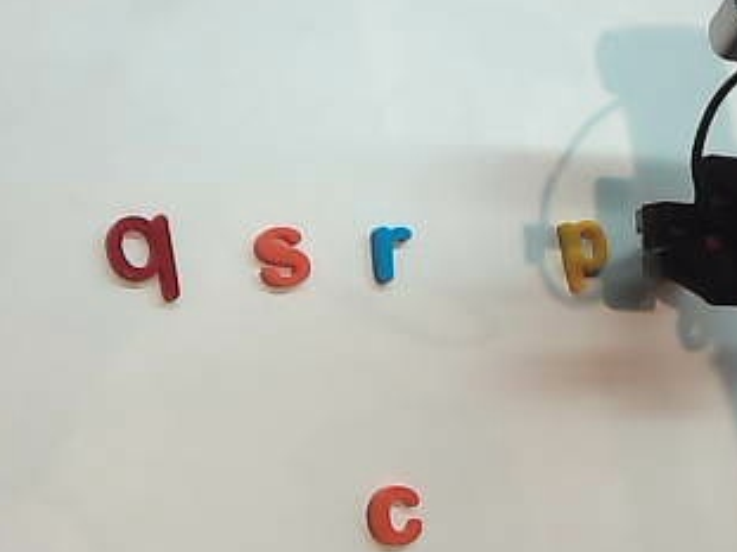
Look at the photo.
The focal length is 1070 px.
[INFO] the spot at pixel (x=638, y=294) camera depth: 500 millimeters
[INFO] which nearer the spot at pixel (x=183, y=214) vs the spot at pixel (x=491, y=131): the spot at pixel (x=183, y=214)
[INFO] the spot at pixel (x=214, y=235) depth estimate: 421 millimeters
